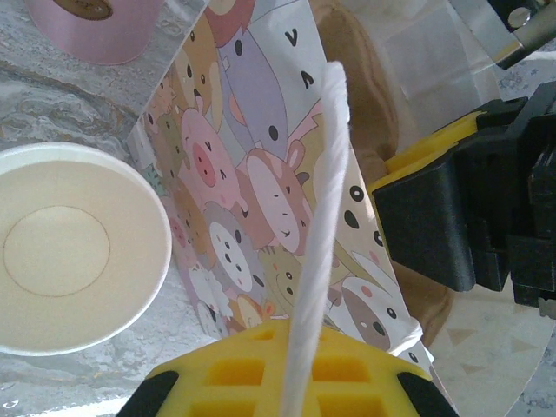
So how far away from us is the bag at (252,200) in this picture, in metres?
0.160 m from the camera.

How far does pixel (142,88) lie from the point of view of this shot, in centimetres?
Looks like 34.2 cm.

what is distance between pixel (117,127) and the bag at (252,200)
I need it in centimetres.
roughly 23.1 cm

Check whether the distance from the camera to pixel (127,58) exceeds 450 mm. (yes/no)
No

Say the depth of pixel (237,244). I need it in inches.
It's about 7.6 in away.

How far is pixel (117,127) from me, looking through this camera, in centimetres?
Roughly 32.5 cm from the viewpoint.

